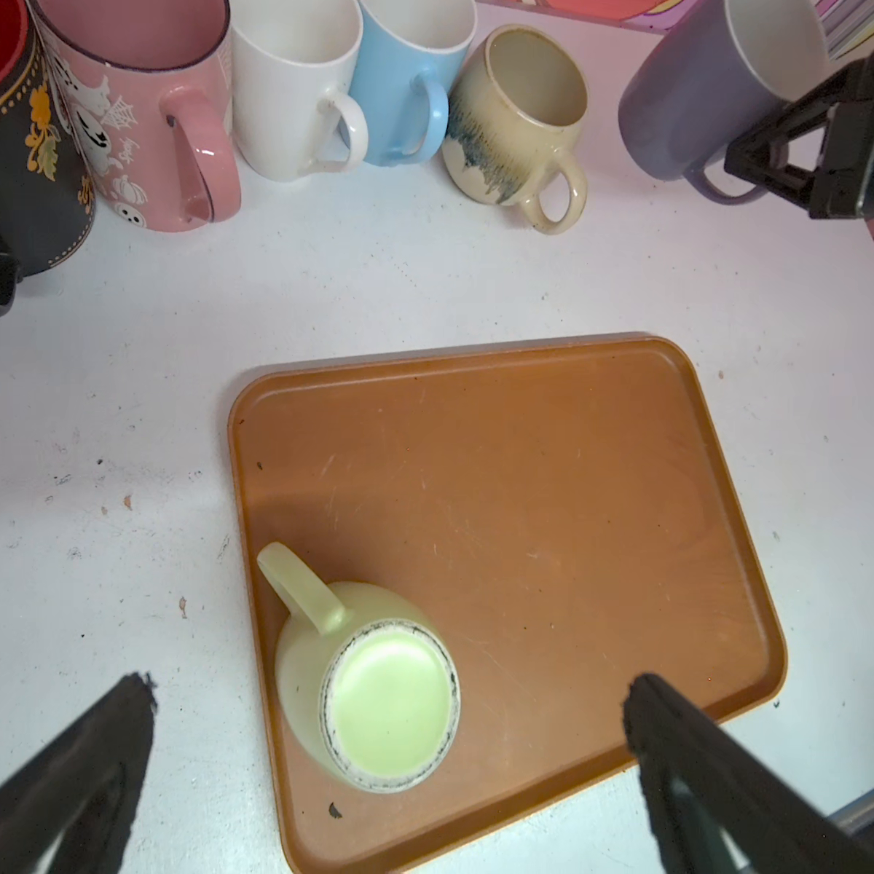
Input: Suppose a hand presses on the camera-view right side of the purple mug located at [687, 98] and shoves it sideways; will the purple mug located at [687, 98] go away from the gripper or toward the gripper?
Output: toward the gripper
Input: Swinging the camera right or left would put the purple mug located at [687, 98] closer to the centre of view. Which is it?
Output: right
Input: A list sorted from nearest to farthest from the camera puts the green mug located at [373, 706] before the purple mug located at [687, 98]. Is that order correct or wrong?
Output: correct
